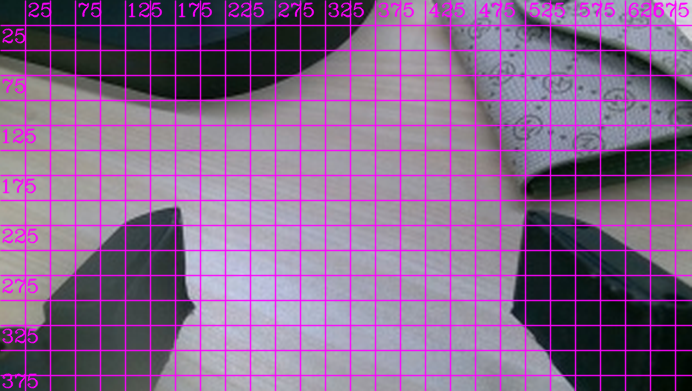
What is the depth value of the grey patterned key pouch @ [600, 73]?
Approx. 160 millimetres.
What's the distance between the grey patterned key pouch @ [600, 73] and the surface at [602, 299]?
Approx. 107 millimetres.
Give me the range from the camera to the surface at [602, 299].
Approx. 77 millimetres.
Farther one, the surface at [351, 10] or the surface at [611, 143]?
The surface at [351, 10].
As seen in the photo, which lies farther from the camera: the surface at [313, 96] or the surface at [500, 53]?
The surface at [313, 96].
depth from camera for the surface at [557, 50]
Approx. 167 millimetres.
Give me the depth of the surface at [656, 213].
Approx. 155 millimetres.
